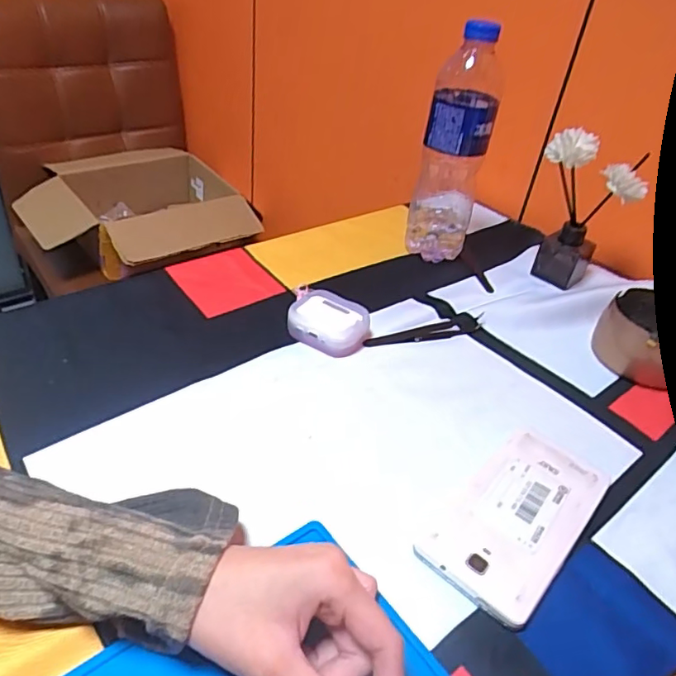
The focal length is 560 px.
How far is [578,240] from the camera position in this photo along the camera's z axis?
1.919 feet

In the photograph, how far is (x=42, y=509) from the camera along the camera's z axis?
0.878 feet

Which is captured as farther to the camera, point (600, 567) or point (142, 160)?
point (142, 160)

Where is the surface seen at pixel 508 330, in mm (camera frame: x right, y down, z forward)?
(158, -6, 517)

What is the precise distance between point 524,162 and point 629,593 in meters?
0.557

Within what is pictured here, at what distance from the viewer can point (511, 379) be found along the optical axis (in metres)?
0.465

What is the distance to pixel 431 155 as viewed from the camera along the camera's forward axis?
559mm

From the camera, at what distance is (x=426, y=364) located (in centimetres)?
47.3

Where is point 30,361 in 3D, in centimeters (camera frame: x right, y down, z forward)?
(-23.4, 1.8, 42.5)

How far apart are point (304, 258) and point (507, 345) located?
24.5 centimetres

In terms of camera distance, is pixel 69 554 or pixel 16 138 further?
pixel 16 138

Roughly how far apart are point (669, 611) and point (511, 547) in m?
0.093

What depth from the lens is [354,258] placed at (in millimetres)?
625

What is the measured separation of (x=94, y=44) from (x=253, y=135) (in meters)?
1.571

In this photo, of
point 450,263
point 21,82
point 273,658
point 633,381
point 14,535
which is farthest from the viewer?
point 21,82

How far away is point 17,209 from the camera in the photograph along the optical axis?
3.469 feet

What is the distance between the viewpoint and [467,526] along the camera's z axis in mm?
337

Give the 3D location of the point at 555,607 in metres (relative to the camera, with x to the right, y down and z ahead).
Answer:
(0.122, 0.152, 0.314)

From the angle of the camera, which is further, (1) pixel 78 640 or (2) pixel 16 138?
(2) pixel 16 138

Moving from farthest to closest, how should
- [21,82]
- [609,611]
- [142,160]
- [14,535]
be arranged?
[142,160] → [21,82] → [609,611] → [14,535]

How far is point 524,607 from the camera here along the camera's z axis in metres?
0.301

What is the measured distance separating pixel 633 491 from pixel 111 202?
1080mm

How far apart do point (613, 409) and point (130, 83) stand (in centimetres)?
116.5
